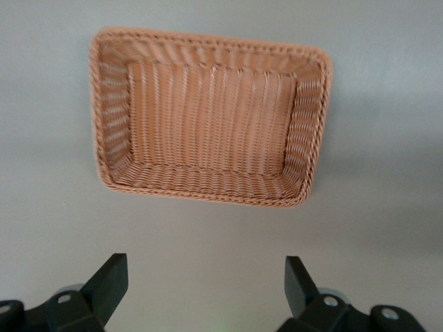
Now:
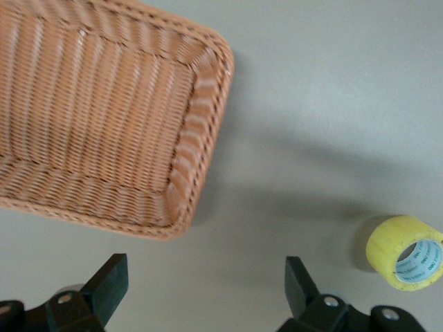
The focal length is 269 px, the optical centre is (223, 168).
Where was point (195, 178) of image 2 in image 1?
[312, 158]
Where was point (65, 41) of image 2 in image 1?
[203, 77]
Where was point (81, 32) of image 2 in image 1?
[213, 68]
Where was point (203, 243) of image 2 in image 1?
[313, 211]
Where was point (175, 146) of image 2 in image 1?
[286, 137]
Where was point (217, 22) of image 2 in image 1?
[308, 37]
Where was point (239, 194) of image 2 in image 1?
[338, 166]
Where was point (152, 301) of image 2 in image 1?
[277, 261]
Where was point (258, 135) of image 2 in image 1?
[349, 117]
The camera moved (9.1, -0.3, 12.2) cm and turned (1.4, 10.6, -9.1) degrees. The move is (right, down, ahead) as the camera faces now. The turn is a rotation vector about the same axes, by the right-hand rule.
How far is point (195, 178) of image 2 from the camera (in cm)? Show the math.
Match in image 1: (312, 158)
Lens distortion: small
Corrected for the turn = (312, 158) rotated by (-1.4, -10.6, 9.1) degrees = (260, 175)
Disparity in x = 260 - 195 = 65 px
Pixels from centre = 260 - 223 = 37 px
Depth = (focal length * move right - pixels from centre * move ahead) / disparity = (269 * 9.1 - 37 * 12.2) / 65 = (2447.9 - 451.4) / 65 = 1996.5 / 65 = 30.7 cm
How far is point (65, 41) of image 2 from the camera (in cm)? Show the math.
Match in image 1: (203, 77)
Lens distortion: small
Corrected for the turn = (203, 77) rotated by (-1.4, -10.6, 9.1) degrees = (167, 76)
Disparity in x = 167 - 65 = 102 px
Pixels from centre = 167 - 223 = -56 px
Depth = (focal length * move right - pixels from centre * move ahead) / disparity = (269 * 9.1 - (-56) * 12.2) / 102 = (2447.9 - (-683.2)) / 102 = 3131.1 / 102 = 30.7 cm
